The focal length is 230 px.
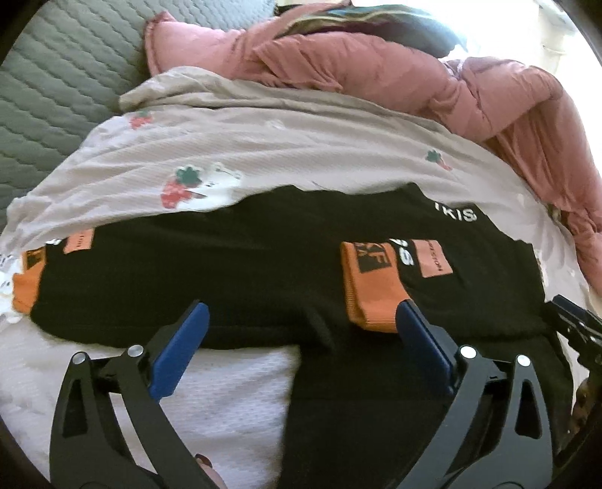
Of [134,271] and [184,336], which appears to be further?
[134,271]

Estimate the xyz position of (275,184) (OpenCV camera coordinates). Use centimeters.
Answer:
(-2.9, -6.5, 26.2)

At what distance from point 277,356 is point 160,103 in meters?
0.510

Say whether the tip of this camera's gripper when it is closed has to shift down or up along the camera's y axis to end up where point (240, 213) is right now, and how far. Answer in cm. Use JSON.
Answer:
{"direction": "up", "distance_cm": 6.0}

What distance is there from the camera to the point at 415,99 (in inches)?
15.93

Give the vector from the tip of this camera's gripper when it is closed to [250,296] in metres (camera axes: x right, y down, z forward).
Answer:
(-0.036, 0.006, 0.031)

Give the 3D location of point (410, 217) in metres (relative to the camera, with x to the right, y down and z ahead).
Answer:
(0.128, -0.026, 0.250)

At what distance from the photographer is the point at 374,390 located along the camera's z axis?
0.419 feet

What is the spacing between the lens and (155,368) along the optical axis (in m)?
0.058

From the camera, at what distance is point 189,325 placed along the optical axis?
0.286 ft

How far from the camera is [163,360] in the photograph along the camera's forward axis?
2.50 inches

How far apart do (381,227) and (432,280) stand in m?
0.077

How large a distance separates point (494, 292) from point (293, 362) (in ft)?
0.772

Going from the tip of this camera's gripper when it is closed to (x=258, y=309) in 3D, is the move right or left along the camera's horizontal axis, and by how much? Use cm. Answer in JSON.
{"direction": "left", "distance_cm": 2.9}

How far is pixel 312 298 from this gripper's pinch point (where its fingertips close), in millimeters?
39

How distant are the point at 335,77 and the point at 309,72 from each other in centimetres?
5.3

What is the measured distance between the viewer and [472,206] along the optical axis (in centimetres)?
29.7

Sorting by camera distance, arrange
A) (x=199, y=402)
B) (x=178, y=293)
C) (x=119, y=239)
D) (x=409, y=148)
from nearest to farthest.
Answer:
(x=199, y=402) < (x=178, y=293) < (x=119, y=239) < (x=409, y=148)

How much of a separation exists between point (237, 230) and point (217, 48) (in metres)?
0.547

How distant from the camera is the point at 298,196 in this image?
23.7 cm

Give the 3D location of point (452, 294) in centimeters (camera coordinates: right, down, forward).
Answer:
(14.9, 5.4, 18.9)

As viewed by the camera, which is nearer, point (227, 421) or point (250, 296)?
point (227, 421)

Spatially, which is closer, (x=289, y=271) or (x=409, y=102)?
(x=289, y=271)

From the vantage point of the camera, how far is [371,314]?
15.7 cm

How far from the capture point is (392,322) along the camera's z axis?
15.0 cm

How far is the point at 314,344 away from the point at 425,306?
4.15 inches

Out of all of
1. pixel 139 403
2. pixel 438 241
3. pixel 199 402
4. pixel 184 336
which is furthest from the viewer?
pixel 438 241
